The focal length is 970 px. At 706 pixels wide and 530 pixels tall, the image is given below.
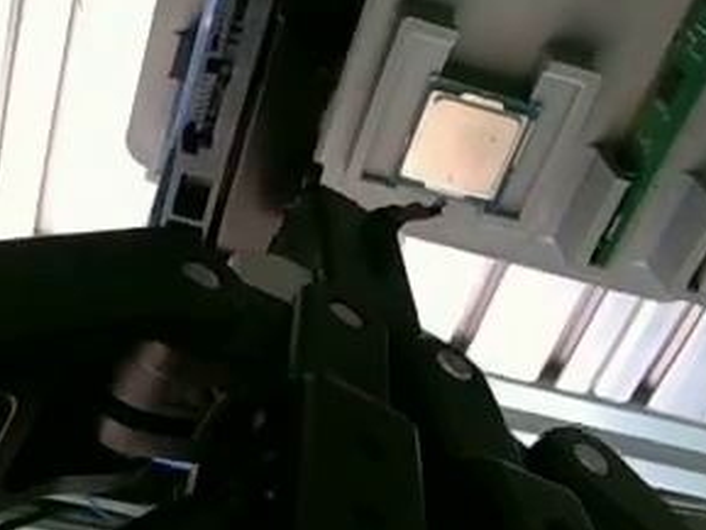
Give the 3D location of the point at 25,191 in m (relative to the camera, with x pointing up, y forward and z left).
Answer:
(0.025, 0.329, 0.114)

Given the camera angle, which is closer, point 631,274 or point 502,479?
point 502,479

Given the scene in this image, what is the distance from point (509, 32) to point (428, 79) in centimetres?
2.9

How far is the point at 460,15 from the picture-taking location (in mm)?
300

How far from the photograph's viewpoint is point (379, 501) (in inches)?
3.35

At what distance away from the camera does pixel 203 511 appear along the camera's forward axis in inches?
3.32

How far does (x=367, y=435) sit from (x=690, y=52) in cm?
24.1

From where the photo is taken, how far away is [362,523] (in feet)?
0.27

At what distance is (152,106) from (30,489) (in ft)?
0.74

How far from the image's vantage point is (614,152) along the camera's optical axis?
0.33 m

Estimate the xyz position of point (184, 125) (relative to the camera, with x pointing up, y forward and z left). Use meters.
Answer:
(0.023, 0.158, 0.028)

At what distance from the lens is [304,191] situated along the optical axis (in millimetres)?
162

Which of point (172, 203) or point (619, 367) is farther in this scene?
point (619, 367)

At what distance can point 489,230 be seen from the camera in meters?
0.34

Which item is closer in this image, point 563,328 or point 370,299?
point 370,299

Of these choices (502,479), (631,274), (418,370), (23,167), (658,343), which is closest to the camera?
(502,479)

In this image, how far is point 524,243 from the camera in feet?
1.12

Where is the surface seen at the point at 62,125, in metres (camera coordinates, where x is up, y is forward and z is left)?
(0.046, 0.318, 0.097)

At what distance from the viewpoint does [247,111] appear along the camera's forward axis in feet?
0.51

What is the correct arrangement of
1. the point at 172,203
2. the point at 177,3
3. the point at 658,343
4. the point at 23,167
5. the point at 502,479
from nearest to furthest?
the point at 502,479, the point at 172,203, the point at 177,3, the point at 23,167, the point at 658,343

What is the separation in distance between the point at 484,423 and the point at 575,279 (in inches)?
9.61

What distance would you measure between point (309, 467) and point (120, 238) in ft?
0.13

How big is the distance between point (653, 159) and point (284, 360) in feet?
0.72
